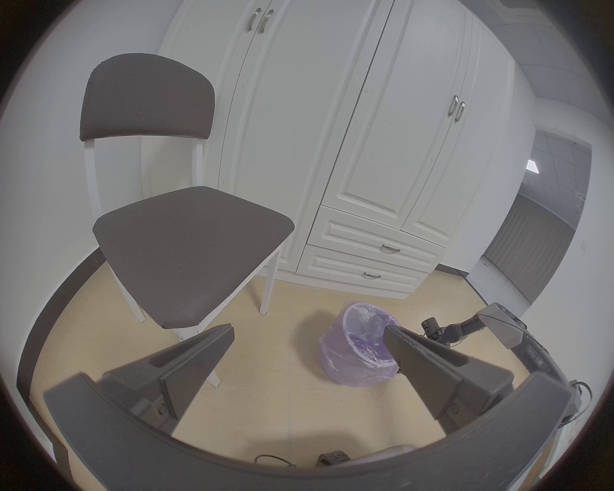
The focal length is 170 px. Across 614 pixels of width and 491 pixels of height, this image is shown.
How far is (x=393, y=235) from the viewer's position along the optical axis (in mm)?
715

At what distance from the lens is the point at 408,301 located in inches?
40.04

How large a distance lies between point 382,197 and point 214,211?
602 millimetres

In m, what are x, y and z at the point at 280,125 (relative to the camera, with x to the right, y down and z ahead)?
(-0.084, -0.402, 0.470)

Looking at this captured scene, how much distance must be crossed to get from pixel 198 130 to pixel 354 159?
0.520m

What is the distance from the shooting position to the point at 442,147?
49.9cm

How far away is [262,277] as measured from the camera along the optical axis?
2.765 ft

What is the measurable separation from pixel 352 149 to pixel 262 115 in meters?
0.327

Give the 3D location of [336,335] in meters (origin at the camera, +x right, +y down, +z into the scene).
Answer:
(0.088, 0.255, 0.440)

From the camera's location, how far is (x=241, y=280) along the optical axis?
244 millimetres

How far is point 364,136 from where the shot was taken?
19.49 inches

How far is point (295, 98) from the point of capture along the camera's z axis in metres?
0.422

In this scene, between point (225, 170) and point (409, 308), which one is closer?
point (225, 170)

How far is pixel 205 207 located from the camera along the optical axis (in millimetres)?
364

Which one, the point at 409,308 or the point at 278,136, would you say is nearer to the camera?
the point at 278,136

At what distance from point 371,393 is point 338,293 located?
1.727 feet

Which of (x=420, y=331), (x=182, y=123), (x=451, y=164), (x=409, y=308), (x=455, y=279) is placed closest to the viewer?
(x=182, y=123)

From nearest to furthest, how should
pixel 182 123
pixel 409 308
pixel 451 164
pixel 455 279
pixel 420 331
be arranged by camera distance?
pixel 182 123 < pixel 451 164 < pixel 420 331 < pixel 409 308 < pixel 455 279

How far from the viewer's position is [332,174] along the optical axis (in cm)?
57.0

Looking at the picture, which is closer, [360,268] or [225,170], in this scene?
[225,170]

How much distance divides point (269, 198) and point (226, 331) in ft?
1.911

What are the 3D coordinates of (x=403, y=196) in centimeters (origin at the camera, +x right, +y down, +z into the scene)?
(40.8, -21.1, 62.2)

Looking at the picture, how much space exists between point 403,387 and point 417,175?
893mm
